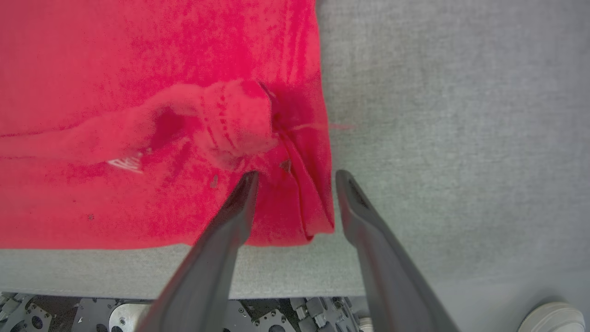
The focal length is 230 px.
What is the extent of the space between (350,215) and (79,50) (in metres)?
0.15

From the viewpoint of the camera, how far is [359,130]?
10.4cm

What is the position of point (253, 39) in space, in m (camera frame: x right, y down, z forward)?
(-0.017, -0.054, 0.098)

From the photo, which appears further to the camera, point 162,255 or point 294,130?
point 162,255

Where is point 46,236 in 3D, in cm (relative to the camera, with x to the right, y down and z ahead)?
(-14.2, 4.2, 12.2)

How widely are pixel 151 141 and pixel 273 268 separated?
0.09 metres

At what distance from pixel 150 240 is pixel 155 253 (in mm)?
11

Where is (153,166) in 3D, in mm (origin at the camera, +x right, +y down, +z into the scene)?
(-67, 1, 107)

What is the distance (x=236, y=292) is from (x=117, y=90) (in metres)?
0.12

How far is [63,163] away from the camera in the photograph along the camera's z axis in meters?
0.11

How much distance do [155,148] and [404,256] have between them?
11.0 cm

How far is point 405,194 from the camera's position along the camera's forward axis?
0.11m

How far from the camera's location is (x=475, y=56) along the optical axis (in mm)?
97

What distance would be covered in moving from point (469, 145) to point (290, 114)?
8.5cm

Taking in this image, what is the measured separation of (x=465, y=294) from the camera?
0.13 m

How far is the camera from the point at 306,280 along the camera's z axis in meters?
0.13

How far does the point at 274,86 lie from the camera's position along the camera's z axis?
0.10 m

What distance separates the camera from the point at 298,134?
0.10 m

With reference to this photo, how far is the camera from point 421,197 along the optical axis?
0.11 metres

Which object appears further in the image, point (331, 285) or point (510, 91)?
point (331, 285)

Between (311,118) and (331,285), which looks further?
(331,285)
